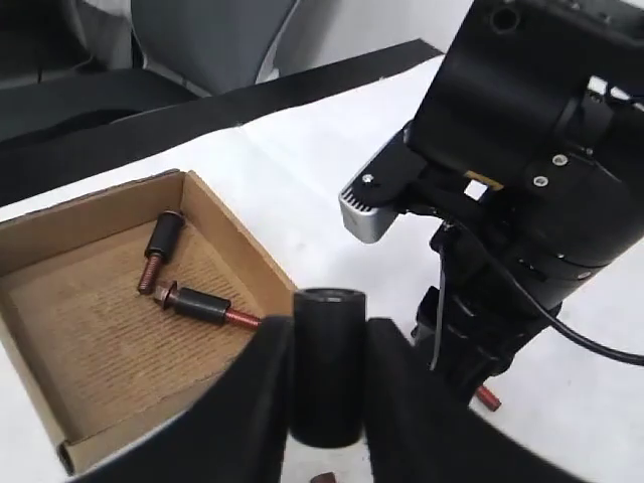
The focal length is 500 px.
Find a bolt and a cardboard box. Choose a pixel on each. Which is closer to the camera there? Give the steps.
Bolt: at (162, 244), depth ≈ 36.0 cm
Cardboard box: at (108, 364), depth ≈ 30.6 cm
Compare the depths: 30.6 < 36.0
Closer: cardboard box
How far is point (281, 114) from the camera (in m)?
0.537
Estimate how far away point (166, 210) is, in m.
0.379
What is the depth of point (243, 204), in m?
0.429
